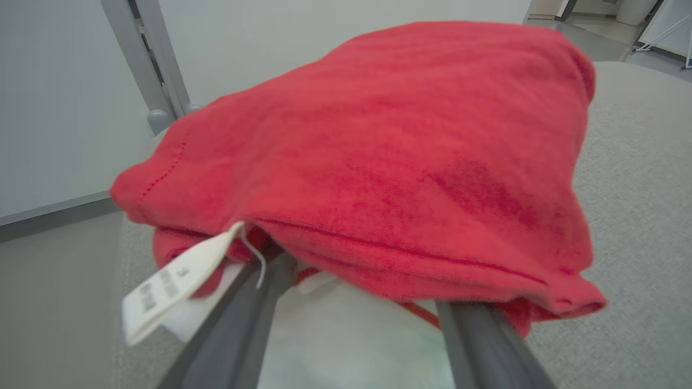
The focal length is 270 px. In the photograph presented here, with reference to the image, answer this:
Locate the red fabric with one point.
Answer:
[378,135]

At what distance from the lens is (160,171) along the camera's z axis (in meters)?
0.110

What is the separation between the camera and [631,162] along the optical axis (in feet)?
0.811

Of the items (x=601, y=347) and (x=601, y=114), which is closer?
(x=601, y=347)

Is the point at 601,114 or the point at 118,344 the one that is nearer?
the point at 118,344

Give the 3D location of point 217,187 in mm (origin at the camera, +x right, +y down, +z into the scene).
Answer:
(-47, -2, 98)

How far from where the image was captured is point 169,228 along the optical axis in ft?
0.357

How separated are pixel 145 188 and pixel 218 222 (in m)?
0.040

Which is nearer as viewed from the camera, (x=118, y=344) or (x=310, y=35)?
(x=118, y=344)

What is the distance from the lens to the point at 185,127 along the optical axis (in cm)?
11.7

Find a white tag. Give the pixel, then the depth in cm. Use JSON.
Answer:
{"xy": [173, 281], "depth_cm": 6.5}

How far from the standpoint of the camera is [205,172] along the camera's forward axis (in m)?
0.103

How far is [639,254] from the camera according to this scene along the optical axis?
0.172 metres

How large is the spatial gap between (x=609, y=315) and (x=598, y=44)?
3.555 m

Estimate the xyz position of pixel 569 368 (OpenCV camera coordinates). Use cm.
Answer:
(11.0, 8.5, 12.3)

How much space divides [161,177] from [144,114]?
1.752ft

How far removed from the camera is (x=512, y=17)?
74.5 cm

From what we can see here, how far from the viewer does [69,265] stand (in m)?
0.514

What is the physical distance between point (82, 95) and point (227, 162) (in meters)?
0.563
